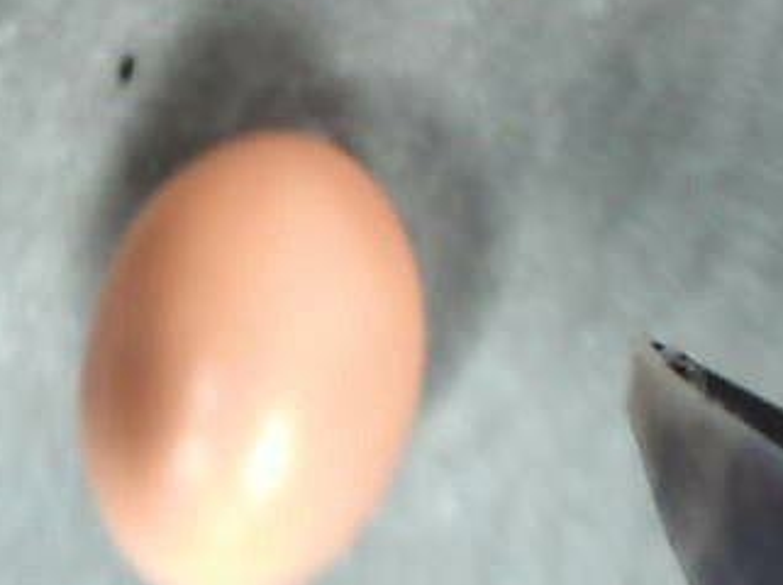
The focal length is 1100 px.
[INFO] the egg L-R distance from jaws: Left 0.3 centimetres.
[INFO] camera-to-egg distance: 12.8 centimetres.
